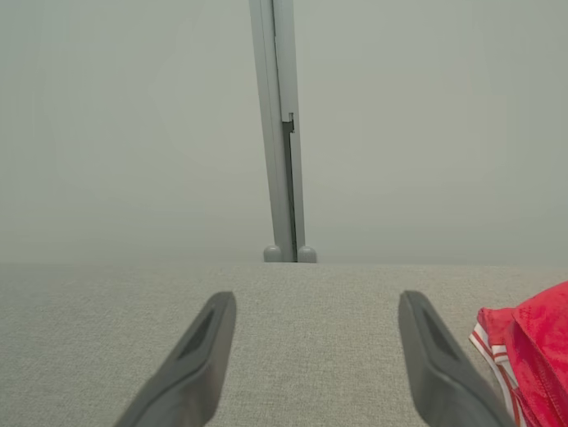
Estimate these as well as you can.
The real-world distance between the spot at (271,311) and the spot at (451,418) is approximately 337mm.
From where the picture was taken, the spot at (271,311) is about 398mm away.
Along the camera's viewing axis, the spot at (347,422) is 262mm out.
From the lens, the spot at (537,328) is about 276mm away.
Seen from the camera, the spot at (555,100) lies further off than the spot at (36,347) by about 295mm.
